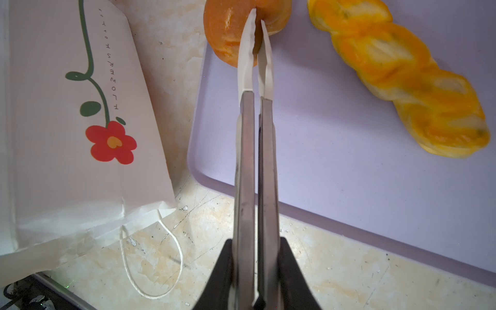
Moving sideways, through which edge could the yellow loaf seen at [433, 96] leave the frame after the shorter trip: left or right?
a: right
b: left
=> a
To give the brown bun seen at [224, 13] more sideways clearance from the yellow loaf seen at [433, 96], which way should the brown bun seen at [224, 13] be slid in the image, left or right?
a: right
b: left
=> b
